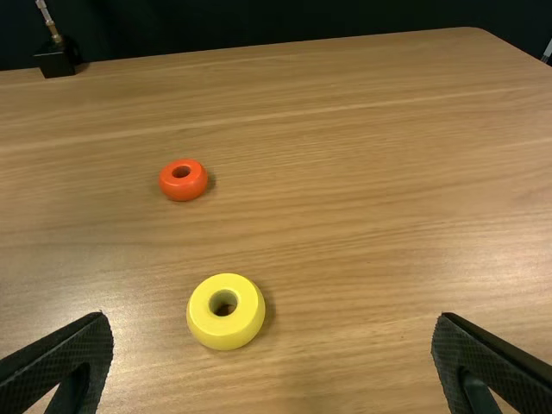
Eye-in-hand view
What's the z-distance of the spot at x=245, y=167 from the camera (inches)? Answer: 13.1
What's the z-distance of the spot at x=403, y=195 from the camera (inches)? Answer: 11.7
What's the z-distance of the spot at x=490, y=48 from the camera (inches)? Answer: 20.6
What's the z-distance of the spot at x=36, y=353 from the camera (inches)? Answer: 2.7
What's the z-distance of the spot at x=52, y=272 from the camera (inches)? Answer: 10.0
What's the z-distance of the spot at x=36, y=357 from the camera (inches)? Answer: 2.6
